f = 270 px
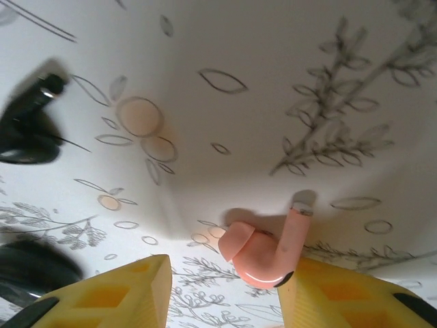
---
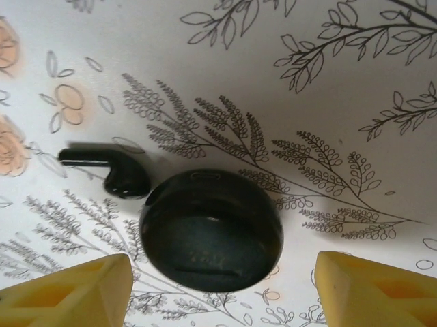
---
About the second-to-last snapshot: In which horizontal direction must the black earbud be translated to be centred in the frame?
right
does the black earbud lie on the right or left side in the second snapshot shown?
left
